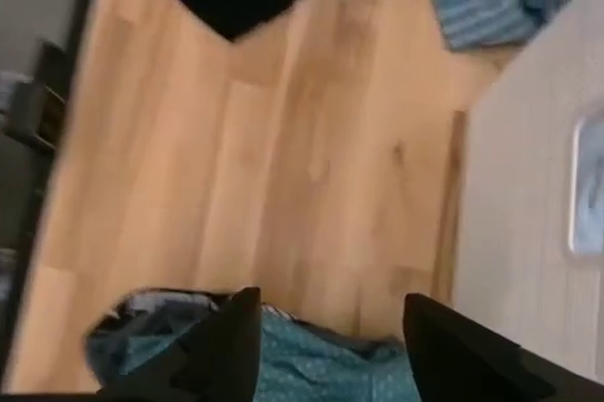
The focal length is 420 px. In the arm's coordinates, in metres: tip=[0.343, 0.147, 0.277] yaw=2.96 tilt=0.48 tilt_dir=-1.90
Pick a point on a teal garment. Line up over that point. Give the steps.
Teal garment: pixel (320, 392)
Where the gripper would land: (284, 290)
Gap right in the picture ≈ 0.022 m
Gap up in the picture ≈ -0.072 m
Picture right, in the arm's axes = (cos(yaw), sin(yaw)) = (cos(2.96), sin(2.96)) = (-0.984, 0.181)
Picture up, in the arm's axes = (-sin(yaw), cos(yaw)) = (-0.181, -0.984)
Move = gap right × picture right + gap up × picture up = 0.022 × (-0.984, 0.181) + (-0.072) × (-0.181, -0.984) = (-0.009, 0.075) m
Goal = tip + move = (0.343, 0.147) + (-0.009, 0.075) = (0.334, 0.222) m
Distance to move = √((-0.009)² + 0.075²) = 0.076 m
Lined up before the move (within 0.02 m)? 0.076 ≥ 0.02, so no
